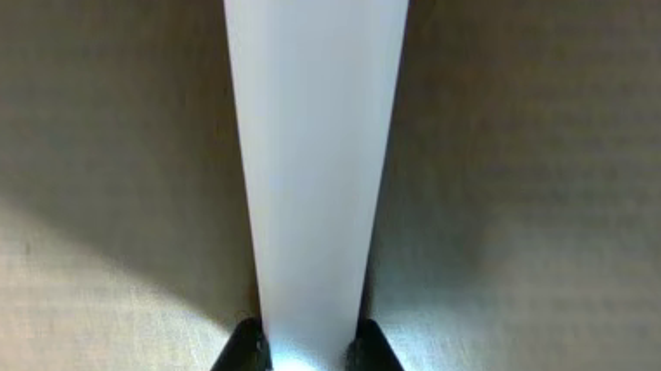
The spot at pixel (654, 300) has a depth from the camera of 97 mm.
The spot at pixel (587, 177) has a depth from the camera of 84 mm.
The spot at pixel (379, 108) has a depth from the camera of 76 mm.
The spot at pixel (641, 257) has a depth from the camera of 92 mm.
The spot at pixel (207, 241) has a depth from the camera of 90 mm.
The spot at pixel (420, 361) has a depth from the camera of 104 mm.
